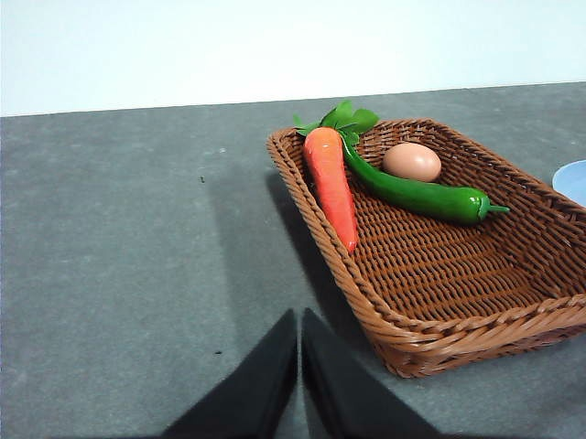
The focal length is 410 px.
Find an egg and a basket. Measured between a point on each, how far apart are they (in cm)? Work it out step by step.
Egg: at (406, 160), depth ~ 41.9 cm
Basket: at (444, 296), depth ~ 29.8 cm
Difference across the image ~ 11.5 cm
Depth difference = 41.9 - 29.8 = 12.1 cm
Straight-line distance = sqrt(difference across the image**2 + depth difference**2) = sqrt(11.5**2 + 12.1**2) = 16.7 cm
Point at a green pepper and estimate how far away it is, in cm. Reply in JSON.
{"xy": [461, 205], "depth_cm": 35.0}
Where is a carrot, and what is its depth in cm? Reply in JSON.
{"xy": [322, 146], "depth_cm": 39.1}
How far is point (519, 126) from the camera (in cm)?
63.6
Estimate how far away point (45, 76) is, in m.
0.633
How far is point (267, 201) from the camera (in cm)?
43.4
